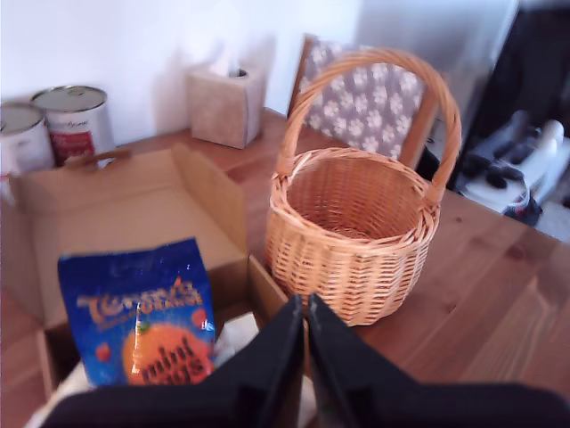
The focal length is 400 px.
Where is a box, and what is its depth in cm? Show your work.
Location: (224, 104)
Endpoints: (189, 108), (262, 108)
Size in pixels = 262 - 189 = 73 px
Physical size: about 13.6 cm
Depth = focal length * physical size / size in pixels = 400 * 13.6 / 73 = 74.5 cm
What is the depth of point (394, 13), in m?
1.12
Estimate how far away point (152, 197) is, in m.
0.52
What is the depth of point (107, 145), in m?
0.64
